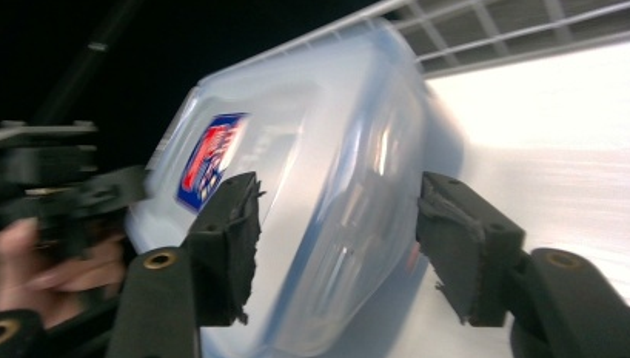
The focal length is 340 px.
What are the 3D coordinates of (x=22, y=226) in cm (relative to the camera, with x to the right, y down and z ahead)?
(-19.6, 3.1, 22.0)

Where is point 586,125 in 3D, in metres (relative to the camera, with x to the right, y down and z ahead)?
(0.242, -0.047, 0.299)

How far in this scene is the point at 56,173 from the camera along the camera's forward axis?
25.5cm

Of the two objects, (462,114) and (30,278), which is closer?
(30,278)

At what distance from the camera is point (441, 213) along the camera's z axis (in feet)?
0.314

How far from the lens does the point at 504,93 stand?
0.373m

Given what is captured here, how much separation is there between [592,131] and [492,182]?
9.0cm

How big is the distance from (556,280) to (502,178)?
29.6 centimetres

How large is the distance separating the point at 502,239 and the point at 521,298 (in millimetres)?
13

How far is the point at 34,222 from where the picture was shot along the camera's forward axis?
0.219 m

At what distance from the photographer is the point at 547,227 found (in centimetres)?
28.3

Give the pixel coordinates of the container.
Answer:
(316,209)

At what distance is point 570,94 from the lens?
0.321 meters

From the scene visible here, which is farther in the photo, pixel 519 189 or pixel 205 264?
pixel 519 189

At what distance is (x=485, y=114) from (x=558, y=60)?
0.084 meters

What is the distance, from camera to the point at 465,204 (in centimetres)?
8.7

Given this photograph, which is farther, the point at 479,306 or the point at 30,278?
the point at 30,278

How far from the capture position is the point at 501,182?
32.6 centimetres
